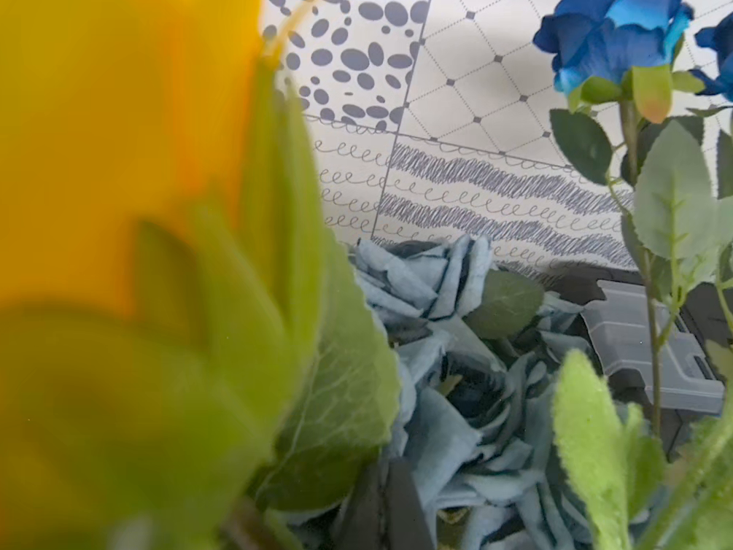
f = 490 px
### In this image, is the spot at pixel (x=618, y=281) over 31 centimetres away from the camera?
yes

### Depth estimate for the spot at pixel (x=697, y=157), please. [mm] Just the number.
197

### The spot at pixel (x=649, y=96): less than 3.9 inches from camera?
no

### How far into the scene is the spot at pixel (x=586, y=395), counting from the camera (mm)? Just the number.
127

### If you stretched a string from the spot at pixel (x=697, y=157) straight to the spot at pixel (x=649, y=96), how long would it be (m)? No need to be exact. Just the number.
0.04

